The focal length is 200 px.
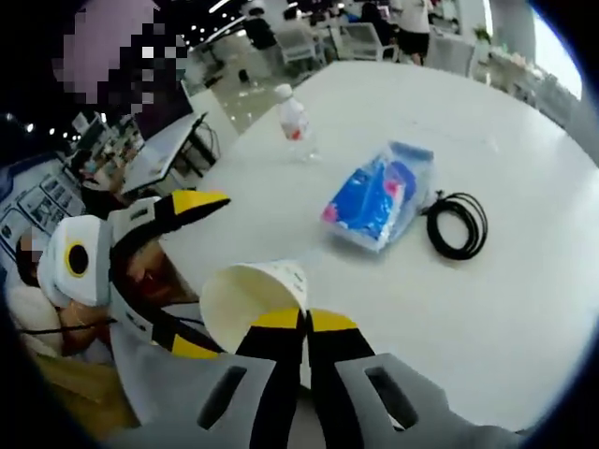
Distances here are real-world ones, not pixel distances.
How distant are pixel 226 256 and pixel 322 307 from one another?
0.20 m

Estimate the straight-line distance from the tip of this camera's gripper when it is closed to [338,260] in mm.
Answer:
169

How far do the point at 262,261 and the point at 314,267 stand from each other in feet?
0.30

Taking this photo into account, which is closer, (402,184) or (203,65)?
(402,184)

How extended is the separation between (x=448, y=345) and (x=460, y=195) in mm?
252

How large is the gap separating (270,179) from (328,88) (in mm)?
472

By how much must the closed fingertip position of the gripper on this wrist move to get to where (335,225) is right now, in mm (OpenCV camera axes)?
(33, -49, 141)

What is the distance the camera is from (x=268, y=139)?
1.713 ft

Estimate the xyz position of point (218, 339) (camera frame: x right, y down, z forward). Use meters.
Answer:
(-0.057, 0.080, 0.108)

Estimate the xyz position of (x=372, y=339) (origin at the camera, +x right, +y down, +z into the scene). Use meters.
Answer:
(0.091, 0.156, 0.217)

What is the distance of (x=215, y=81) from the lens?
12.369 ft

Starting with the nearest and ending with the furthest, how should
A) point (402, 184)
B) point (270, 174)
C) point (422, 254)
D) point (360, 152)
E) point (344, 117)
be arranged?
1. point (422, 254)
2. point (402, 184)
3. point (360, 152)
4. point (270, 174)
5. point (344, 117)

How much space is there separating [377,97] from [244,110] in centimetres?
282.3

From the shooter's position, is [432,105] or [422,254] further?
[432,105]

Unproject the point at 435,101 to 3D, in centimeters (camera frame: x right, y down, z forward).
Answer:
(40.5, -36.6, 42.5)

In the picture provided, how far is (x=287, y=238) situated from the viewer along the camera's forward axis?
338 millimetres

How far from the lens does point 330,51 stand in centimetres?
207.6

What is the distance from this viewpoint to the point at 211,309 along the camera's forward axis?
11.4 cm

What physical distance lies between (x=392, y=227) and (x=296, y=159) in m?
0.27

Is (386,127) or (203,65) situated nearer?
(386,127)

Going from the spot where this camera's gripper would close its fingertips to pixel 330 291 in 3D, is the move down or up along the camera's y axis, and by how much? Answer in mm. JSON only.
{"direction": "down", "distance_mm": 46}

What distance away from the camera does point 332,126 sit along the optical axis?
0.47 metres

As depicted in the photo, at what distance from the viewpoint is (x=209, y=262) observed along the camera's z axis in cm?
36.2

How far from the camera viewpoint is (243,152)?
0.53m

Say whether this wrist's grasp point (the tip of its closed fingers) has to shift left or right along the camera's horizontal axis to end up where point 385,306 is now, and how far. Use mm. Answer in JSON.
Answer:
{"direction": "right", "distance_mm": 99}

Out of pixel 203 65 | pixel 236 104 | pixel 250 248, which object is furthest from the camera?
pixel 203 65

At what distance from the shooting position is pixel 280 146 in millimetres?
487
